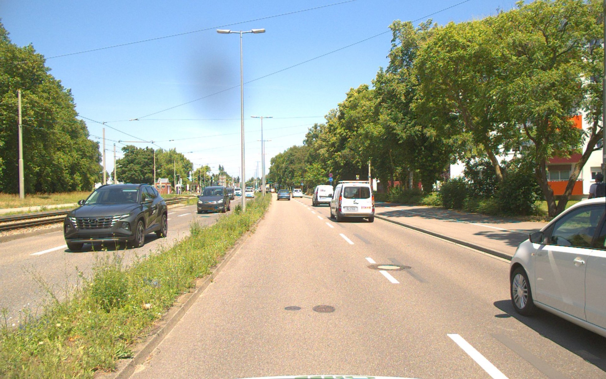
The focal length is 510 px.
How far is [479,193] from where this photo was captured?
30.9 m

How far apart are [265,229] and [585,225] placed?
14.8m

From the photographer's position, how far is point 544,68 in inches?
777

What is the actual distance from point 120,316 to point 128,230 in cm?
916

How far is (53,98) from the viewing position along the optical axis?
52.5 meters

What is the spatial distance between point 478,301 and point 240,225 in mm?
11102

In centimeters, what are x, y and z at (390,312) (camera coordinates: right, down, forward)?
(103, 150, 635)

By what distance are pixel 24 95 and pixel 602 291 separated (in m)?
55.1

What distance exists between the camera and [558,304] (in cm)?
555

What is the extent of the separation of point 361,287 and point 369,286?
183 mm

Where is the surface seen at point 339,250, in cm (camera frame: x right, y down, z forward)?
(78, 153, 1267)

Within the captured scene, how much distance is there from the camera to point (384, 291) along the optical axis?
24.9 ft

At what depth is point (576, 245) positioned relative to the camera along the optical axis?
17.3 feet

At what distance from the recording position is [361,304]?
673 cm

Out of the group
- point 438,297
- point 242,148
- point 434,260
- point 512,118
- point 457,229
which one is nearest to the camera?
point 438,297

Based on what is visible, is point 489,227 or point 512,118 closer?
point 489,227

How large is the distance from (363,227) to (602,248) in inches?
608

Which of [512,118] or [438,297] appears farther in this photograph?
[512,118]

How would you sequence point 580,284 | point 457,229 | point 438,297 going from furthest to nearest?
1. point 457,229
2. point 438,297
3. point 580,284

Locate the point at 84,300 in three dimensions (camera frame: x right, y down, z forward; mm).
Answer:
(-2543, 1236, 5793)

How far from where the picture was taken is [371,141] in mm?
48693

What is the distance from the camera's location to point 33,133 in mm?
60656

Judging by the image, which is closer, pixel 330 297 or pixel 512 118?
pixel 330 297
